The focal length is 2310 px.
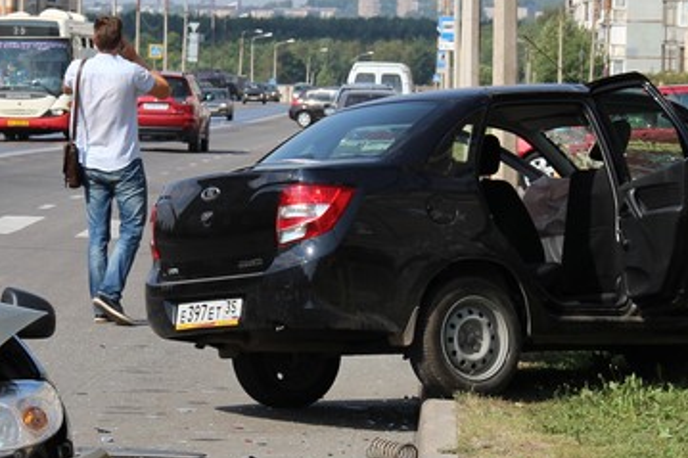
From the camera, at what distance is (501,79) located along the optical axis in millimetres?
20996

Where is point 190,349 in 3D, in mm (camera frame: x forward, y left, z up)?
(15143, 1006, -793)

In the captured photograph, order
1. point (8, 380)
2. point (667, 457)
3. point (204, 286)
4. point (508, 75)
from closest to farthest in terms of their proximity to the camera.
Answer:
point (8, 380) → point (667, 457) → point (204, 286) → point (508, 75)

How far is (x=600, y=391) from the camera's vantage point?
12.2 metres

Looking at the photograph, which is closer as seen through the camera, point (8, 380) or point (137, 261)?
point (8, 380)

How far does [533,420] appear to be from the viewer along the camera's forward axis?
11261mm

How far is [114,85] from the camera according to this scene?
1628 centimetres

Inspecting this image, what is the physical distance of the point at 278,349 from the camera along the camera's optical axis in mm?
11634

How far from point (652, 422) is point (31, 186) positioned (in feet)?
73.9

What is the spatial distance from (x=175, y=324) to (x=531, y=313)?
1.84m

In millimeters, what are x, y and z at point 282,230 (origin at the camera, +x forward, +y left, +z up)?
(11604, 308, -9)

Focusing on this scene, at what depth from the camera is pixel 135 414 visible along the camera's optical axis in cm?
1204

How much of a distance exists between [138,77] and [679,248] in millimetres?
5736

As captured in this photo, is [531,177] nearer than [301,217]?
No

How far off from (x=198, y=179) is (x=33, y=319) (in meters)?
5.68

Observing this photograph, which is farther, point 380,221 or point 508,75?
point 508,75

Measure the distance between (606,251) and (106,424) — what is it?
276 cm

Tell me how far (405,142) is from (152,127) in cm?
3880

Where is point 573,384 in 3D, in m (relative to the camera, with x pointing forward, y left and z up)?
(13.01, -1.29, -0.87)

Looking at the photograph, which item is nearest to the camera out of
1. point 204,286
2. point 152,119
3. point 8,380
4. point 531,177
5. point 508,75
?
point 8,380

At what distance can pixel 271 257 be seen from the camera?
38.0ft

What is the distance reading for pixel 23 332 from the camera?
21.7ft

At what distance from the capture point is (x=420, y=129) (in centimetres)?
1193
